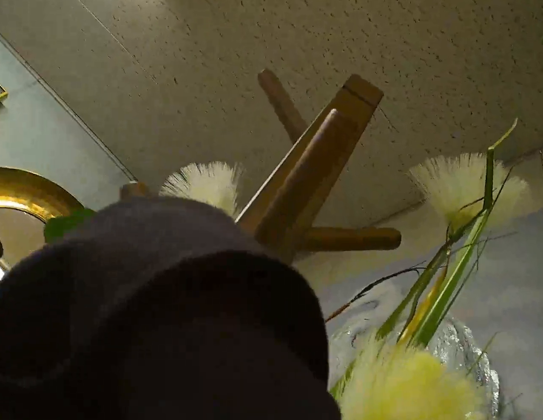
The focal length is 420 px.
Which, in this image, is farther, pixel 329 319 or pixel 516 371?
pixel 329 319

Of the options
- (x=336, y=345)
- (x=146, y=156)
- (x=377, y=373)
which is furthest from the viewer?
(x=146, y=156)

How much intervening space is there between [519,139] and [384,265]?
0.551m

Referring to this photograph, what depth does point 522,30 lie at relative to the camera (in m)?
1.085

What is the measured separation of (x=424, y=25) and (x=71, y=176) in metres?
1.411

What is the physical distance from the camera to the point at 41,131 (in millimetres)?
1692

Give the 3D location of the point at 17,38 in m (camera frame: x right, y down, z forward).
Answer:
(-1.087, -0.783, 1.700)

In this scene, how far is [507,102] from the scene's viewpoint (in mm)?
1189

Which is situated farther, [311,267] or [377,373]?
[311,267]

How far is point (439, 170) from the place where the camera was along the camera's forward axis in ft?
1.702

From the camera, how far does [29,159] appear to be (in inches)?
62.93

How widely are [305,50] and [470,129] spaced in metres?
0.546

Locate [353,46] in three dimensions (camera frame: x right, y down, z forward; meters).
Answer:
(0.241, -0.485, 1.282)

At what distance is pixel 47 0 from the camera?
1552 millimetres

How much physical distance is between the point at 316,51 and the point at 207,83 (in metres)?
0.411

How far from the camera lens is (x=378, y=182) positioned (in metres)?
1.474

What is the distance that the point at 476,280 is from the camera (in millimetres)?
838

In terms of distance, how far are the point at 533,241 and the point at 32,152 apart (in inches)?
68.04

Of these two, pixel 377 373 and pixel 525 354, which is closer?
pixel 377 373

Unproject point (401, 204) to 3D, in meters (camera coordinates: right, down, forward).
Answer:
(0.451, -0.027, 1.483)

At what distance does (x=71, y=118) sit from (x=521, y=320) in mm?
1845

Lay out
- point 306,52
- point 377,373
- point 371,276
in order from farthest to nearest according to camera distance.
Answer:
point 306,52
point 371,276
point 377,373

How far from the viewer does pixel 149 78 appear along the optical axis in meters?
1.601
